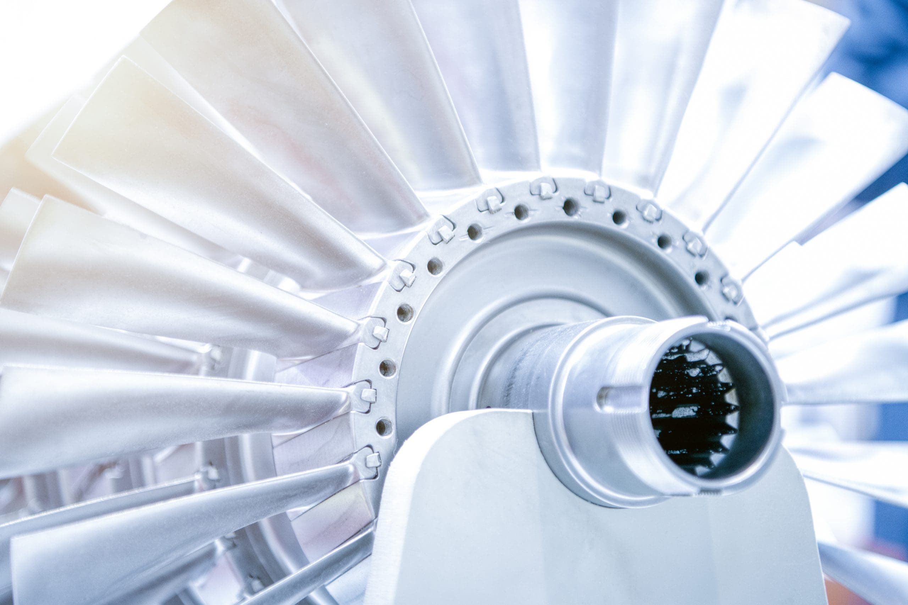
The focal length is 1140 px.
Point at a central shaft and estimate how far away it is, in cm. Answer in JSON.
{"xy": [644, 406], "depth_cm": 53.4}
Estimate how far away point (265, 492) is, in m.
0.604
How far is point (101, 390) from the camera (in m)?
0.556
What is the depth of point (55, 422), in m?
0.545
